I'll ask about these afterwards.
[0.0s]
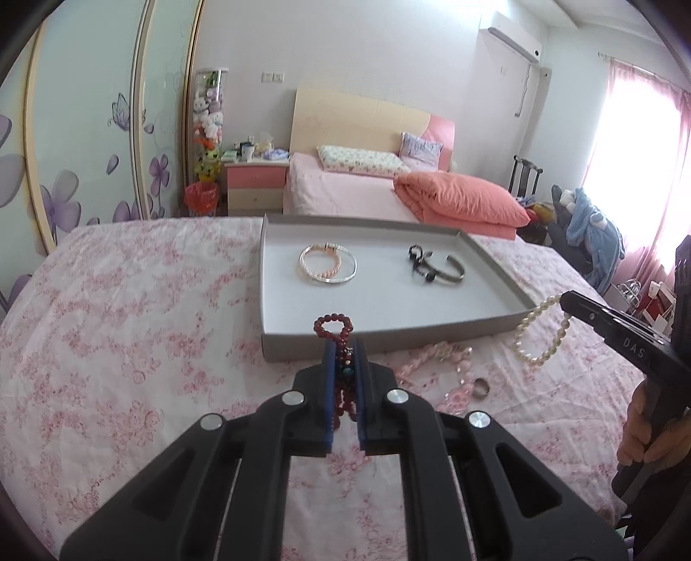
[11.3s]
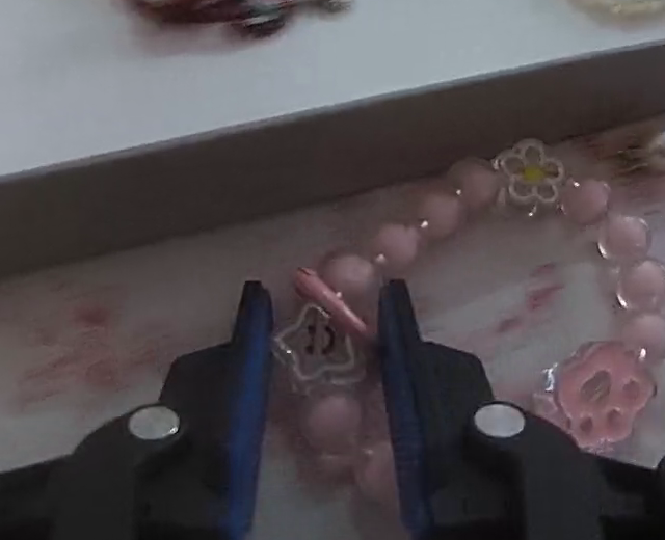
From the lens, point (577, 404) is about 12.2 cm away.
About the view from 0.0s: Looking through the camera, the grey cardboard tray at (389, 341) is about 22.1 cm away.
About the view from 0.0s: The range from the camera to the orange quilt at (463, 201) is 117.7 cm.
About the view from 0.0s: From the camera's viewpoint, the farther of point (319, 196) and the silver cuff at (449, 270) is point (319, 196).
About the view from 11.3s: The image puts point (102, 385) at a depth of 12.4 cm.
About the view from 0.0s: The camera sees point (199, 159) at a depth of 167.1 cm.
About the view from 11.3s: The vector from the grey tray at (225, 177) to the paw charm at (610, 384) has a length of 8.9 cm.
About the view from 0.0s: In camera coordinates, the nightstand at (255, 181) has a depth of 174.1 cm.
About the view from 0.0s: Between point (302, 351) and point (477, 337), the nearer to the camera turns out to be point (302, 351).
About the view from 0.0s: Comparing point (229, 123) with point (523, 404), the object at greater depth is point (229, 123).
